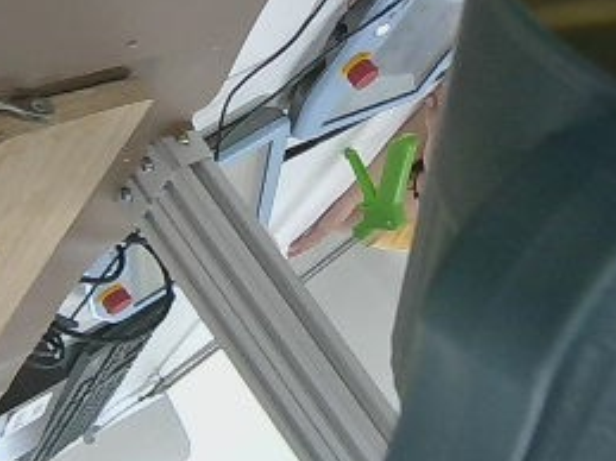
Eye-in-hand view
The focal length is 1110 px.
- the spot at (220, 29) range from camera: 58.0 centimetres.
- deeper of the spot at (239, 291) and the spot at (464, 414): The spot at (239, 291).
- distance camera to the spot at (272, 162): 116.0 centimetres.
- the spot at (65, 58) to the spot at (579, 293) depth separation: 37.8 centimetres.
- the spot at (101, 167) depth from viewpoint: 59.9 centimetres.
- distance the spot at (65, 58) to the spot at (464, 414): 40.3 centimetres.
